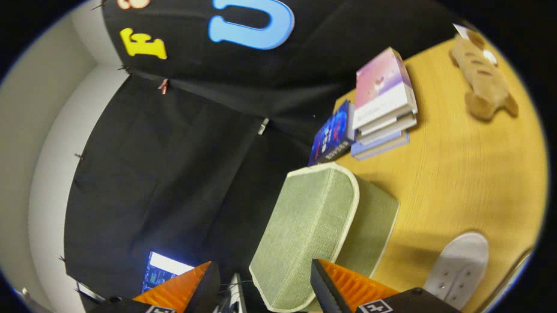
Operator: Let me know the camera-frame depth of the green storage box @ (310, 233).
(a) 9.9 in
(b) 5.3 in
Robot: a
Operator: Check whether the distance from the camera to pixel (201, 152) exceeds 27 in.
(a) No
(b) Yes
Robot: b
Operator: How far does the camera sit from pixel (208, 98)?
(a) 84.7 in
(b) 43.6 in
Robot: b
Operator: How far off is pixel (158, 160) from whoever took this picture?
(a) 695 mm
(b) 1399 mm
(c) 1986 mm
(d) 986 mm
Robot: d
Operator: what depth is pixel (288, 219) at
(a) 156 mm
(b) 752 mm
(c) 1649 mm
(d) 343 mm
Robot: d
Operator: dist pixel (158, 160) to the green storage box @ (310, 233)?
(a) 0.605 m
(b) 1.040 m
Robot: b
